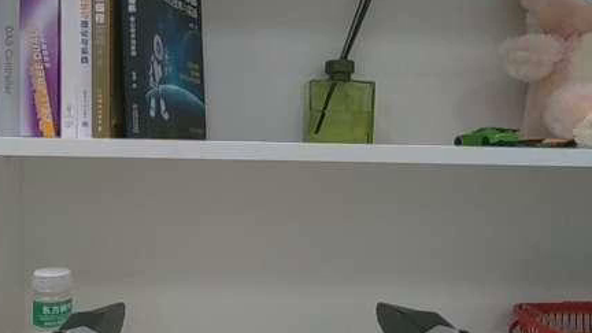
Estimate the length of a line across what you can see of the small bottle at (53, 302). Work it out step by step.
Actual size ≈ 4.1 cm
Opposite edges: (32, 302), (71, 302)
Size in pixels = 71 - 32 = 39 px
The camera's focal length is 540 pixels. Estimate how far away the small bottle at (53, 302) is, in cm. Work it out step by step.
Distance = focal length · actual size / size in pixels = 540 · 4.1 / 39 = 56.8 cm
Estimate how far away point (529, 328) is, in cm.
73.2
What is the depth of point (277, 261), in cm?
78.5
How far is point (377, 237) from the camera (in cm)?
78.8
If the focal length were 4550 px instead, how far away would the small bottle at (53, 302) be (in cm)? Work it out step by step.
Distance = focal length · actual size / size in pixels = 4550 · 4.1 / 39 = 478.3 cm
